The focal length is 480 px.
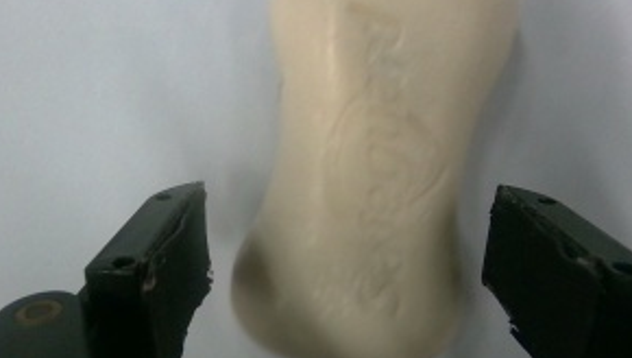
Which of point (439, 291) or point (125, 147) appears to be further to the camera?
point (125, 147)

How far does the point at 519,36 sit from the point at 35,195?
0.13m

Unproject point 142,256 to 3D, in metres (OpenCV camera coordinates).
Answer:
(-0.025, 0.011, 0.066)

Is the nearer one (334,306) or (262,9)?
(334,306)

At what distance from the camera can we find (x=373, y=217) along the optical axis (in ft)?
0.30

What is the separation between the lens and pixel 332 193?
3.66 inches

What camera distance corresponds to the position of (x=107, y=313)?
2.48 inches

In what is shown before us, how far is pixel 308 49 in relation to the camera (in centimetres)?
9.3

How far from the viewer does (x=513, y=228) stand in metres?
0.09

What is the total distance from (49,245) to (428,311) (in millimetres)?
98

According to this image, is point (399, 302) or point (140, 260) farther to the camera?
point (399, 302)

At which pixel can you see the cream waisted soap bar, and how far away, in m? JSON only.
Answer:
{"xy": [380, 175], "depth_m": 0.092}

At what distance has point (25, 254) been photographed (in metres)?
0.12

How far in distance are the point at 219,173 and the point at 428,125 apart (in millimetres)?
57

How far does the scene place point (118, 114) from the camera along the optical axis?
0.395ft

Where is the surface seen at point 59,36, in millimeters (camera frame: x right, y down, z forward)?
(-65, -36, 118)

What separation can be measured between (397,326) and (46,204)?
9.4cm

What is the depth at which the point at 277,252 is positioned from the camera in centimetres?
9.8
